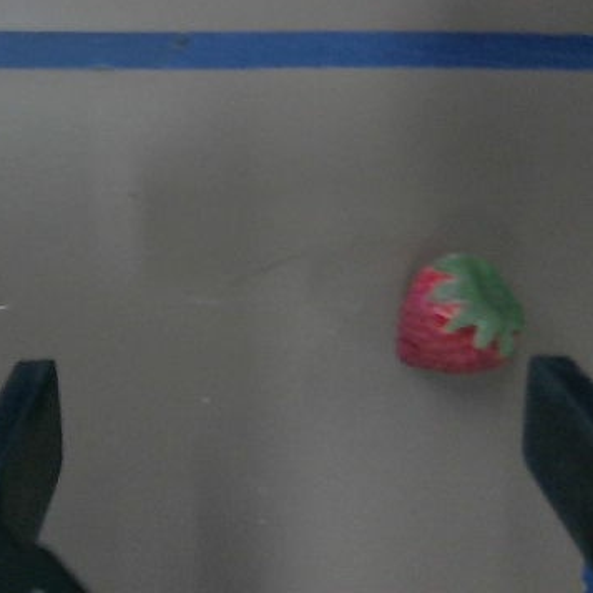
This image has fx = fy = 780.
Operator: I'm wondering whether the strawberry is less wide than 7 cm. Return a boolean.
Robot: True
Operator: I'd like the distance from the camera to the strawberry.
Robot: Around 20.3 cm.
